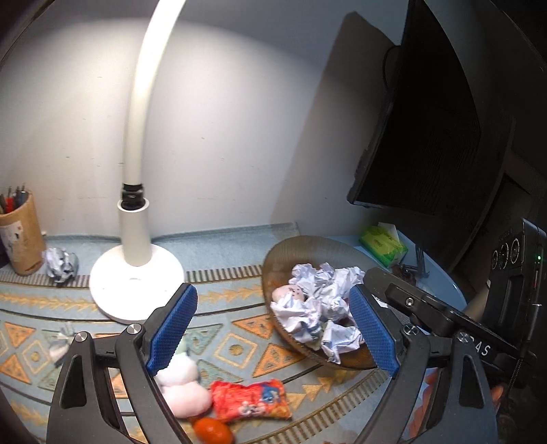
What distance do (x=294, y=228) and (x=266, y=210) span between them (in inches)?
3.70

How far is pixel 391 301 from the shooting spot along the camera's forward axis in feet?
0.392

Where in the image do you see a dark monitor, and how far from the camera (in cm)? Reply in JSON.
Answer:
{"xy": [427, 136], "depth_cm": 35.3}

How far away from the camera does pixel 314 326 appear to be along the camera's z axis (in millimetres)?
235

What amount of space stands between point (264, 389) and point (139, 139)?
0.326m

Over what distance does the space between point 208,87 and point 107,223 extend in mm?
288

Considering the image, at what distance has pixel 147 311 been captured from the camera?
0.747 feet

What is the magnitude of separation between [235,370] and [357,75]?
55.7 centimetres

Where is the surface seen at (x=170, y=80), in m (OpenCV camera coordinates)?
(-0.144, -0.214, 0.221)

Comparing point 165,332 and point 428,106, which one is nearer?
point 165,332

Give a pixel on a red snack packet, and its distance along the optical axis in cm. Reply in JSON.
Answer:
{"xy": [251, 398], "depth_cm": 17.3}

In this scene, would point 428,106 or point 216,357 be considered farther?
point 428,106

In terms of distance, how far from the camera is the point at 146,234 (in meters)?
0.274

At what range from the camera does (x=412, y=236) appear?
2.337ft

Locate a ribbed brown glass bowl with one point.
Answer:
[301,246]

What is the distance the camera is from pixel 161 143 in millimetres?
274

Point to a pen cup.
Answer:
(18,235)

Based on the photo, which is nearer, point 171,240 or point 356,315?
point 356,315

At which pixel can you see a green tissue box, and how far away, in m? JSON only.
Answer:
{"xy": [382, 244], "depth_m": 0.548}

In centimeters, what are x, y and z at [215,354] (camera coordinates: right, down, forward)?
(-7.2, 16.3, 23.0)

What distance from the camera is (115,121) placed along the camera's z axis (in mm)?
216

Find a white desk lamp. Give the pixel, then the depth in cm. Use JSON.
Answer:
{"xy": [135, 259], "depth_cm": 27.4}

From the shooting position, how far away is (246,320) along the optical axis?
0.291 metres
